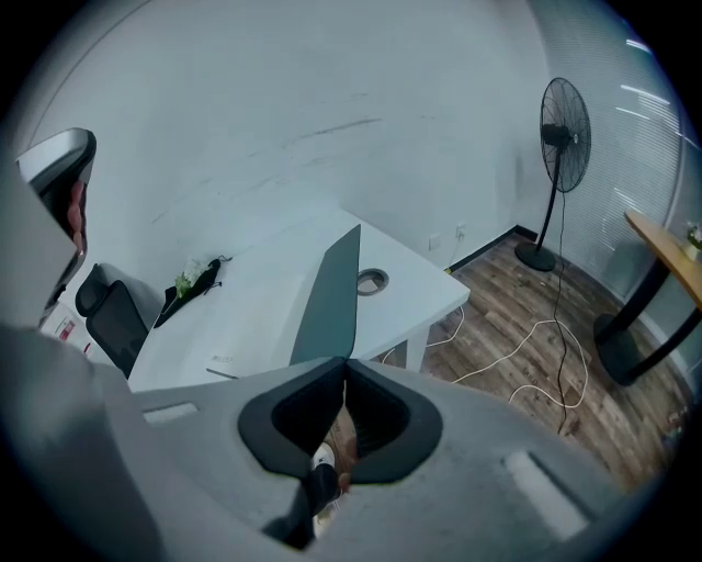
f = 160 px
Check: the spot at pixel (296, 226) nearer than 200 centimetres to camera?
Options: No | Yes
Yes
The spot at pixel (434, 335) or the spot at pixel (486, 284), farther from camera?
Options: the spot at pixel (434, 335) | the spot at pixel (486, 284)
the spot at pixel (486, 284)
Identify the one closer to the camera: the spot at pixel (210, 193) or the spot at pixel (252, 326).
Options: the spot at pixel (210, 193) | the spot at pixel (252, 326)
the spot at pixel (252, 326)
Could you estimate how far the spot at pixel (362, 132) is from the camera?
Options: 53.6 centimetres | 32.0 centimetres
53.6 centimetres
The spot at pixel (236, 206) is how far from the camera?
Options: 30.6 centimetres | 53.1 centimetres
53.1 centimetres
